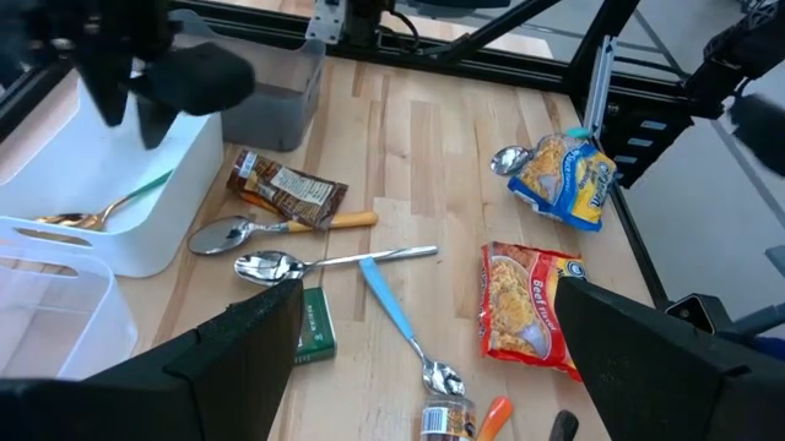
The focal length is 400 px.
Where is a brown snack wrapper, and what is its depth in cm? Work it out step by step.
Position in the image: (307, 196)
Opposite edges: (232, 171), (336, 209)
Apparent size = sqrt((336 - 232)^2 + (209 - 171)^2) = 111 px
Actual size: about 11.5 cm
Depth = focal length * actual size / apparent size = 400 * 11.5 / 111 = 41.4 cm
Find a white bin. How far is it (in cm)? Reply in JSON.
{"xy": [66, 322], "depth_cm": 32.7}
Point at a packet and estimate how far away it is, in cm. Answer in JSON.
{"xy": [521, 337], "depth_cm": 34.7}
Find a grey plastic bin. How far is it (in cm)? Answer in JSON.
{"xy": [265, 123], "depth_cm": 45.0}
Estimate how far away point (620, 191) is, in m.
0.541
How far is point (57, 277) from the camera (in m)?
0.349
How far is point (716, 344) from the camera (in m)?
0.068
